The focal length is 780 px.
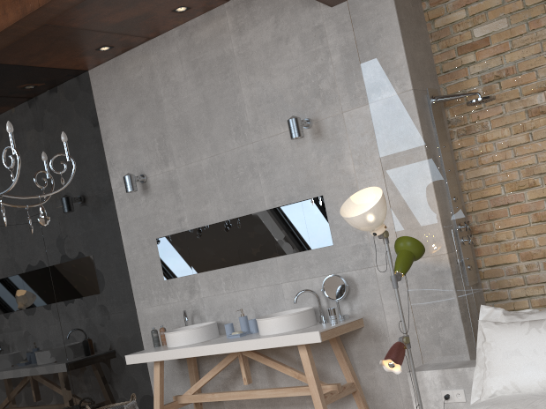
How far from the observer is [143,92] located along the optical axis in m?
6.90

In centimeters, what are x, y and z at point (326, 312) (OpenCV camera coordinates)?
(41, 81, 586)

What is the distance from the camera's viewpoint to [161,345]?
6767mm

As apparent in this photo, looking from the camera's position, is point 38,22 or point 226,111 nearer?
point 38,22

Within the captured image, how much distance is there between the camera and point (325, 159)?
5.78 metres

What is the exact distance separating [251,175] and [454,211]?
6.96ft

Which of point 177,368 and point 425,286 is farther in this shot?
point 177,368

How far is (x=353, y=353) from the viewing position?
5.74 meters

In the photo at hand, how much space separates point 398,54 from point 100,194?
3481mm

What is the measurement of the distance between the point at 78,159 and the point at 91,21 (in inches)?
56.0

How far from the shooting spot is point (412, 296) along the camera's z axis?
185 inches

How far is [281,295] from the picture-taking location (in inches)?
241

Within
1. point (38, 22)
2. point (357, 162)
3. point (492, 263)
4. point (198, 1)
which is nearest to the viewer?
point (492, 263)

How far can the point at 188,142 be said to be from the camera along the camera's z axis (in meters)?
6.61

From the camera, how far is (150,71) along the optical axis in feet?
22.4

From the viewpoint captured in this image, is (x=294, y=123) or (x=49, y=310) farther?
(x=49, y=310)

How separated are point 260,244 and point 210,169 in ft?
2.59

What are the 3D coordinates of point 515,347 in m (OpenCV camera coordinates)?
(1.16, 0.69, 3.72)

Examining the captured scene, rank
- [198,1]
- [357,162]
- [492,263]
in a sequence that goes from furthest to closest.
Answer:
[198,1], [357,162], [492,263]

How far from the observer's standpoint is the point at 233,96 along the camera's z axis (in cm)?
627

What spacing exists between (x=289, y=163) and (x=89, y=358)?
245cm

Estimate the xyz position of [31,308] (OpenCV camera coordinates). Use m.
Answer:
(-1.96, 0.85, 6.33)

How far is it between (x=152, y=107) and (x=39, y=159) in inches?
41.5
